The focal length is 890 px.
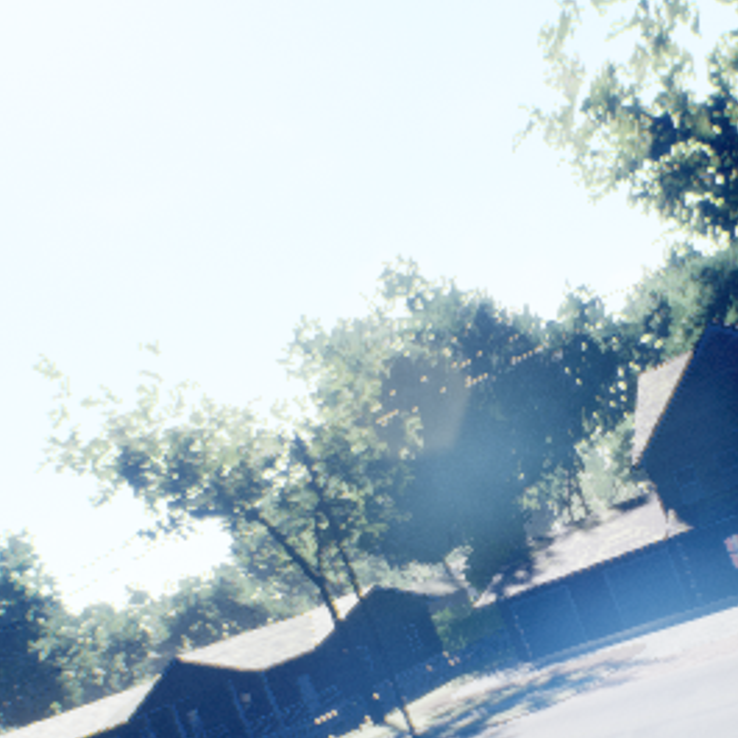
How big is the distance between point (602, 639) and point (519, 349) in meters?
33.9

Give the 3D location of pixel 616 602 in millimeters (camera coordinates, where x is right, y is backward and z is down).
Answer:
(11478, -39026, 10787)

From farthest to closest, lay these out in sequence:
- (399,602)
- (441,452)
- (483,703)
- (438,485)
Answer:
(441,452), (438,485), (399,602), (483,703)

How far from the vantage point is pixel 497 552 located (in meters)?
70.2

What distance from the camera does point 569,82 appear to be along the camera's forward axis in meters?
28.1

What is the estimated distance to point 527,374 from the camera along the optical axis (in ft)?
237

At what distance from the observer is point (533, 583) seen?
133 ft

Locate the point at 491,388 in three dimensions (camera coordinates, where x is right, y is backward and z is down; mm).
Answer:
(10278, -73447, 1828)

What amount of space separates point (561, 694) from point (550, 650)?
14.0 meters

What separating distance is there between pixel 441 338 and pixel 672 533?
35.3 metres

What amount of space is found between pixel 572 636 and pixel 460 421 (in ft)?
101

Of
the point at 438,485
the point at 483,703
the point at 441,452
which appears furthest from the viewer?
the point at 441,452

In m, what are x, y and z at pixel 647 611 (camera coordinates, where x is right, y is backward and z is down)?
(12.71, -38.14, 10.99)

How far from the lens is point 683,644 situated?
93.0 feet

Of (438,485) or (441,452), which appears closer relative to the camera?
(438,485)

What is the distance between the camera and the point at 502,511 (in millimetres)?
71545

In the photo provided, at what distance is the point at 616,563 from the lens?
128 feet

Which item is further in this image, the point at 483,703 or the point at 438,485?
the point at 438,485

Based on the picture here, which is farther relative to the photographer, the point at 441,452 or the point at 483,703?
the point at 441,452

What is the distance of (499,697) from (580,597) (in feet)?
28.1

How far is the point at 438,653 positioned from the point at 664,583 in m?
22.7

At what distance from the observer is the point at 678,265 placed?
7243 centimetres

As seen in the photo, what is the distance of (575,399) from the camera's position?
72.3 m
